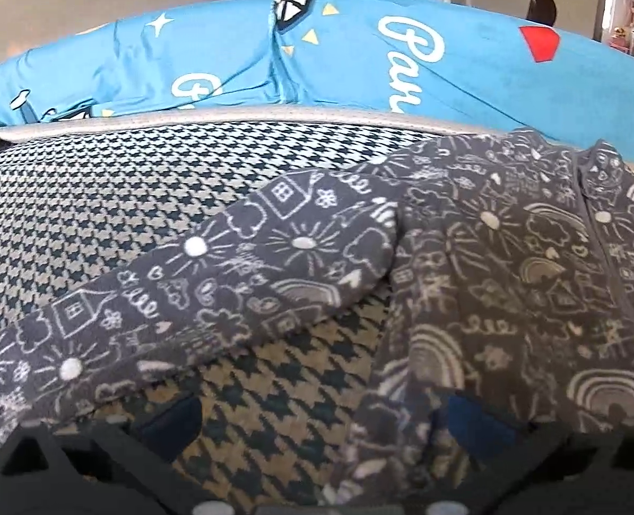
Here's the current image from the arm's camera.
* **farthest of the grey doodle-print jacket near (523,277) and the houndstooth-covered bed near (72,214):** the houndstooth-covered bed
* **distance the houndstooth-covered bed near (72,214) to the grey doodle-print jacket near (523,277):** 406 mm
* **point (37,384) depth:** 181 mm
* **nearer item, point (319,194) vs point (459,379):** point (459,379)
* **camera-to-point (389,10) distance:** 422 mm
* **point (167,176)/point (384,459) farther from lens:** point (167,176)
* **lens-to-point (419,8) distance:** 416 mm
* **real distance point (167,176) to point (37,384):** 250 mm
